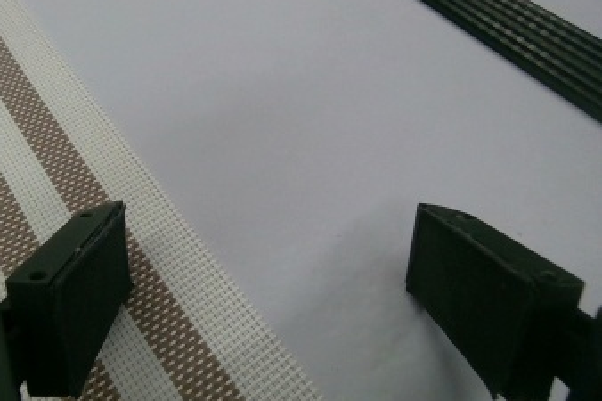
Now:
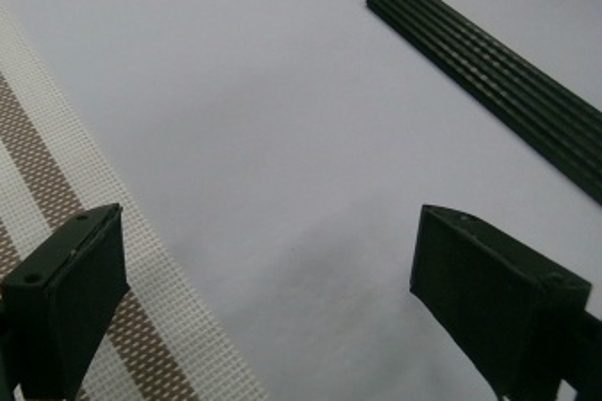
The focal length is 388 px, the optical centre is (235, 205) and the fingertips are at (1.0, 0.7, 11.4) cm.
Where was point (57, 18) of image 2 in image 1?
[76, 13]
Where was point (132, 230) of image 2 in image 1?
[163, 223]
